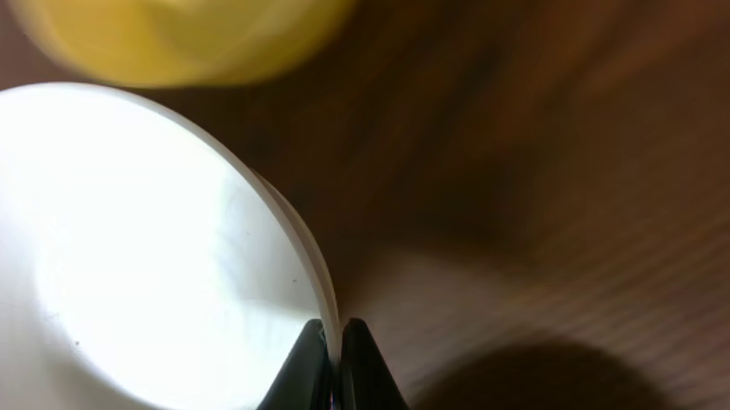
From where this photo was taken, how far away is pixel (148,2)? ~16.5 cm
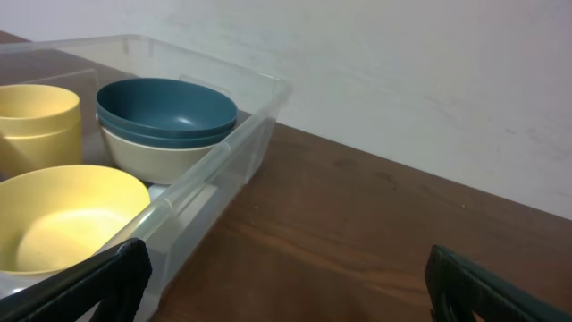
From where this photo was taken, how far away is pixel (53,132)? ~25.6 cm
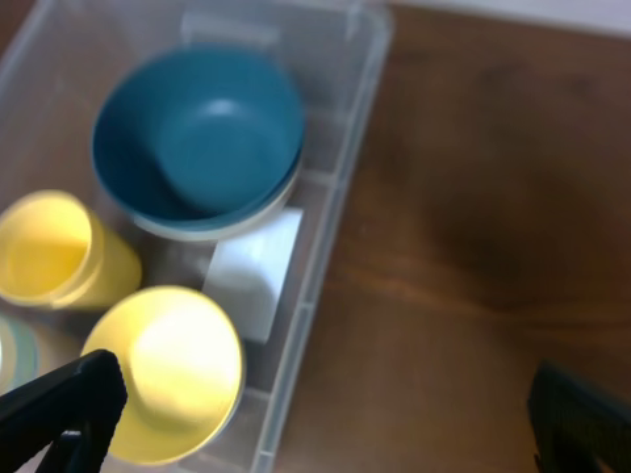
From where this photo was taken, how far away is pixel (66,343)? ~35.4 cm
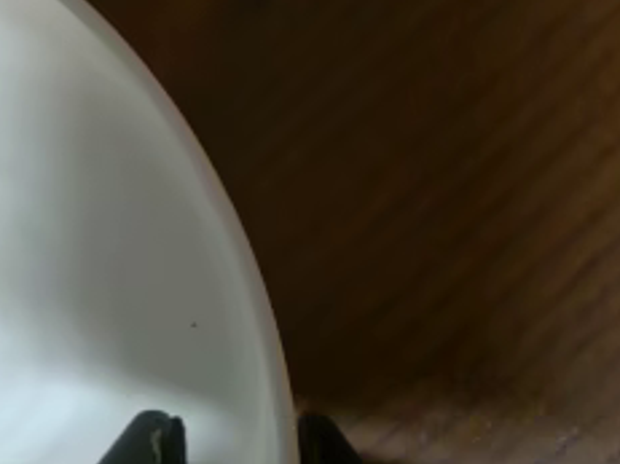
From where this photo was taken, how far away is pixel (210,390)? ~11.9 cm
